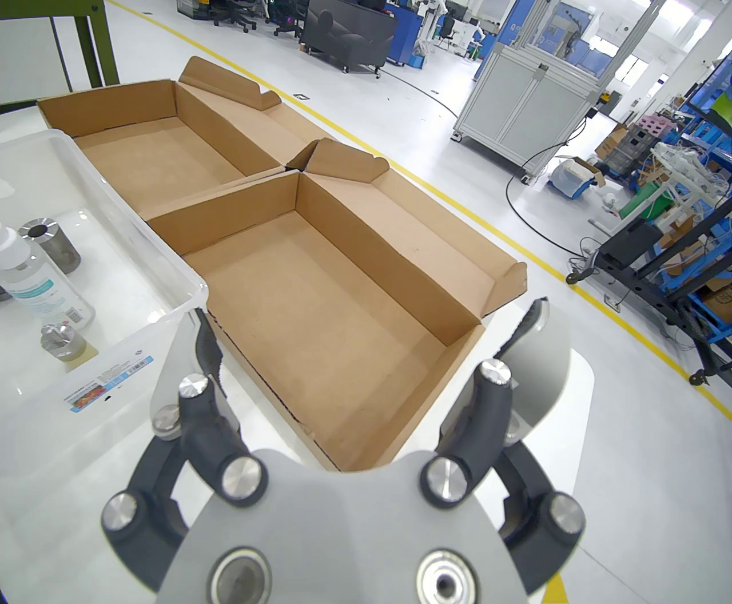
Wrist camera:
Tell me how far it is between the surface at 289,237 and the surface at 209,419.
Options: 9.4 centimetres | 4.8 centimetres | 18.3 centimetres | 36.0 centimetres
-> 36.0 centimetres
what depth is the surface at 172,282 at
Options: 25.9 centimetres | 54.2 centimetres | 12.4 centimetres
-> 25.9 centimetres
Is the surface at 366,351 out past 18 centimetres from the camera?
Options: Yes | No
-> Yes
Please identify which of the surface at 431,18 and the surface at 209,419 is nearest the camera.
Options: the surface at 431,18 | the surface at 209,419
-> the surface at 209,419
